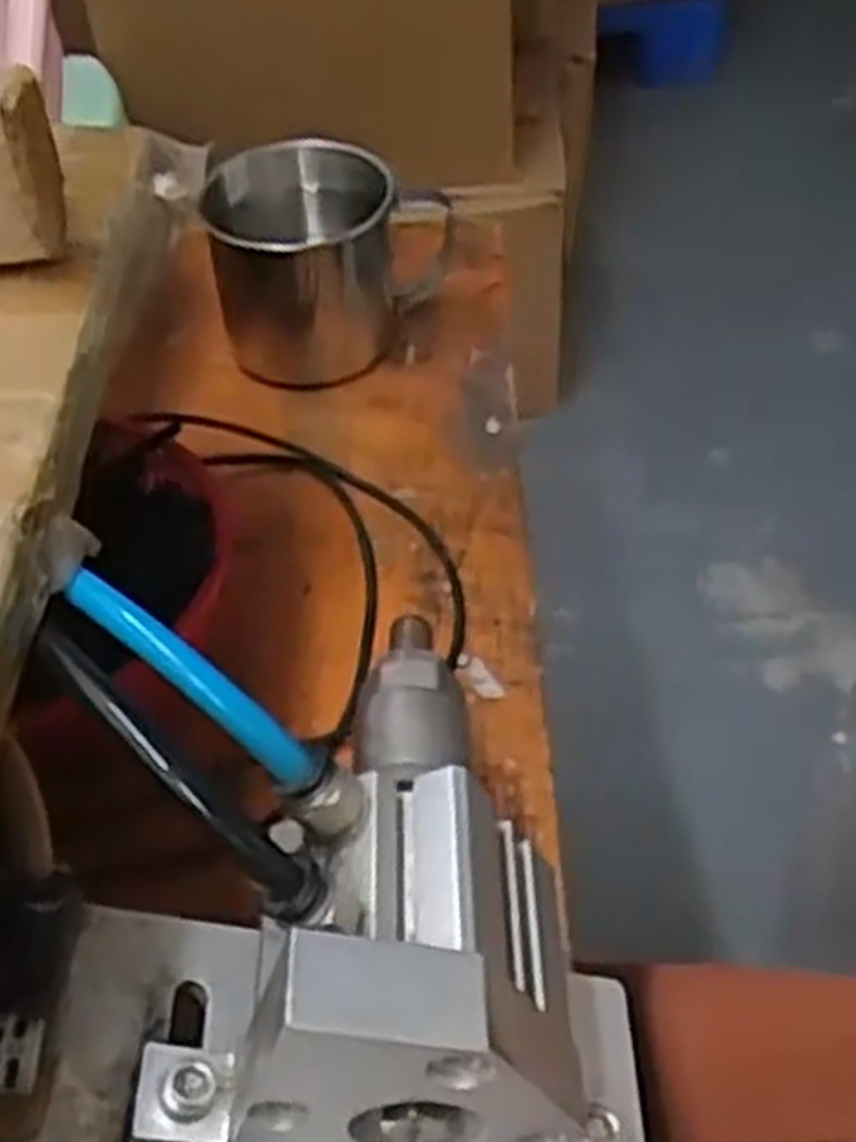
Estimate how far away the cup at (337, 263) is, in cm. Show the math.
Endpoints: (198, 209), (452, 209)
Real size ≈ 9.9 cm
Apparent size = 452 - 198 = 254 px
Focal length ≈ 1290 px
Distance from the camera = focal length × real size / apparent size = 1290 × 9.9 / 254 = 50.3 cm
